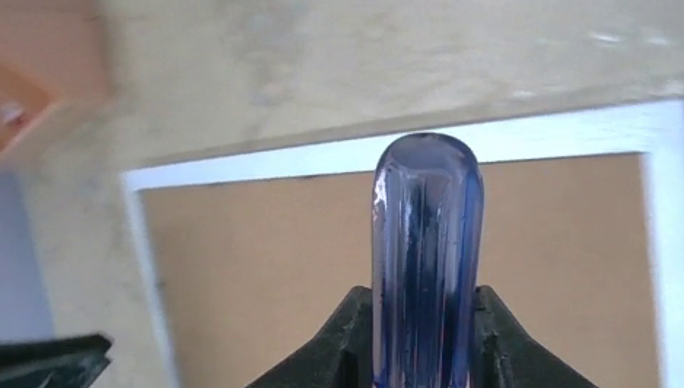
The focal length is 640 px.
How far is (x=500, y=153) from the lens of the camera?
24.7 cm

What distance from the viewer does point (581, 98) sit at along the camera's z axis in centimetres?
21.6

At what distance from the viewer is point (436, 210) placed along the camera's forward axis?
0.116m

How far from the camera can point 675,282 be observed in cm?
19.7

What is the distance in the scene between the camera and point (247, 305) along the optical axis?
422mm

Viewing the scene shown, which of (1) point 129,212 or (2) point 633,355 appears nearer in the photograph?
(2) point 633,355

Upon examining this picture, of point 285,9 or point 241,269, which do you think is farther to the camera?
point 241,269

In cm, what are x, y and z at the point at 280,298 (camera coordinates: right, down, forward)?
(-3.5, 6.3, 38.6)

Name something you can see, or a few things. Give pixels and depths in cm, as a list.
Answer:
- screwdriver (428, 251): 11.9 cm

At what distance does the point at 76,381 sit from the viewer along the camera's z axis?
1.469 feet

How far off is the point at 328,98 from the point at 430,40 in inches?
2.97

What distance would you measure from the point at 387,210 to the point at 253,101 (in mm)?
274

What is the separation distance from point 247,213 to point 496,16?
0.213 m

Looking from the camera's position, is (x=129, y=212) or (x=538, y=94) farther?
(x=129, y=212)

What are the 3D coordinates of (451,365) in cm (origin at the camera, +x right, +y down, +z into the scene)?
(2.3, 3.6, 12.9)

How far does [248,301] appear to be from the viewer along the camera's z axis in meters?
0.420

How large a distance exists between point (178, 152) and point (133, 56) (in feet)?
0.283

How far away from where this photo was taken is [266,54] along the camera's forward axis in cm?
36.3
